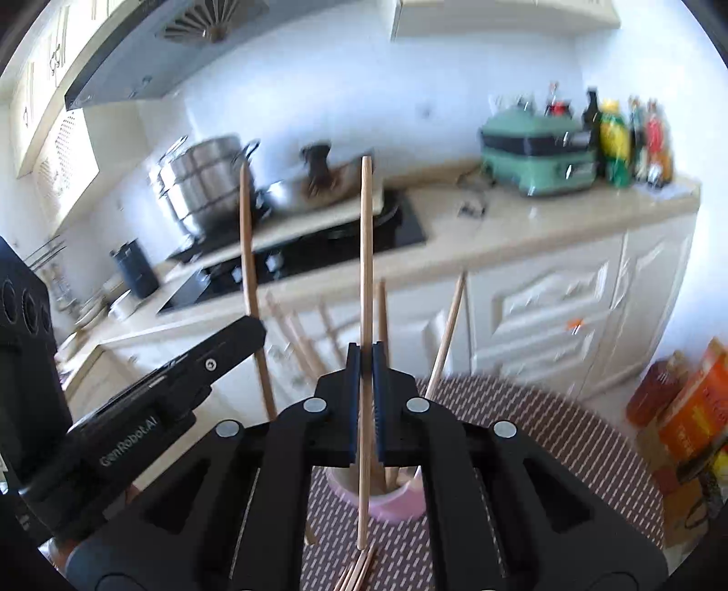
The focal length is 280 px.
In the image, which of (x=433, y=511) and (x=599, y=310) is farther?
(x=599, y=310)

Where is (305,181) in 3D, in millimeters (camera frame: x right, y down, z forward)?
(-121, -201, 536)

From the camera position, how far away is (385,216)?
678 mm

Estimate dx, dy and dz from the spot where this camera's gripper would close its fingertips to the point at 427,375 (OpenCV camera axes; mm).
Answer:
(141, 185, 485)

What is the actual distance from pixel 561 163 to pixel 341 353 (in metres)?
0.64

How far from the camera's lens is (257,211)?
73.4 cm

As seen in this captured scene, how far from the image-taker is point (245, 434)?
6.2 cm

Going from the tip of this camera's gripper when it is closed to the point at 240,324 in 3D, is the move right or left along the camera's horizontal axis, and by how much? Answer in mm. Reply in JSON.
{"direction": "left", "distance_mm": 62}

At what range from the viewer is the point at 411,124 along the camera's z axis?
829mm

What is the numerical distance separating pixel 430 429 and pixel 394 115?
3.135 feet

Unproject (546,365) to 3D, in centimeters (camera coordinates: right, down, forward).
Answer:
(47.4, 22.3, 60.0)

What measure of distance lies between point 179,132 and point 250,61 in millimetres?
410

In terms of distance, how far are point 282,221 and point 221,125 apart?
1.862ft

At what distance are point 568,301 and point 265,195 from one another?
0.73m

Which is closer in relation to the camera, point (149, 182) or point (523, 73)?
point (523, 73)

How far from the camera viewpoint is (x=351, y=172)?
57.2 cm

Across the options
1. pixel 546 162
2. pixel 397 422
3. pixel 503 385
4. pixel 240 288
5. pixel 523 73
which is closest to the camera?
pixel 397 422

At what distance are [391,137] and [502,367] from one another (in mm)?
777

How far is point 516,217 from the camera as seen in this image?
50.3cm

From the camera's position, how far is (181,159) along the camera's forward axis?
0.55 meters

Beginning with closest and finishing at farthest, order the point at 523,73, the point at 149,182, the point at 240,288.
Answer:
the point at 240,288 < the point at 523,73 < the point at 149,182

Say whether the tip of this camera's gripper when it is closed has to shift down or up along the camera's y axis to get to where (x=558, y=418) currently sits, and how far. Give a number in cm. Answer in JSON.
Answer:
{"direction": "down", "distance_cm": 12.6}

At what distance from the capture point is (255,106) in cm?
79.9

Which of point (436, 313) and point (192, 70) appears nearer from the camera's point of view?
point (436, 313)

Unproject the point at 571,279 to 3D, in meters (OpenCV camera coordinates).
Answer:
(0.425, -0.001, 0.467)

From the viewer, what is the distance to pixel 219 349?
0.11 metres

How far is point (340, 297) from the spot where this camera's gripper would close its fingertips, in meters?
0.37
